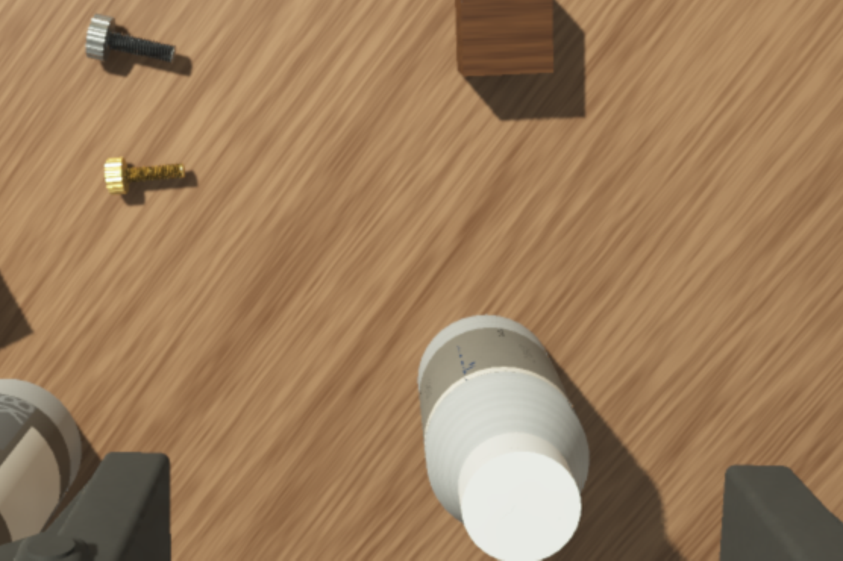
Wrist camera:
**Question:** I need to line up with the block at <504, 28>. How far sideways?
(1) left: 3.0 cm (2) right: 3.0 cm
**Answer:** (2)

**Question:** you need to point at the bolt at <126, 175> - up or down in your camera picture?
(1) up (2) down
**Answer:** (1)

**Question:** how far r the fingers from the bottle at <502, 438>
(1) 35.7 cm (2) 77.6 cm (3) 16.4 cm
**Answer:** (3)

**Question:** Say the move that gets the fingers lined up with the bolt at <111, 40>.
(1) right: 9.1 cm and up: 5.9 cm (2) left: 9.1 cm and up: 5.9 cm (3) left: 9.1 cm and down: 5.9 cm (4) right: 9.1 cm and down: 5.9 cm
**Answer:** (2)

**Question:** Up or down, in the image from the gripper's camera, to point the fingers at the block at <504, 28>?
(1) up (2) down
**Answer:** (1)

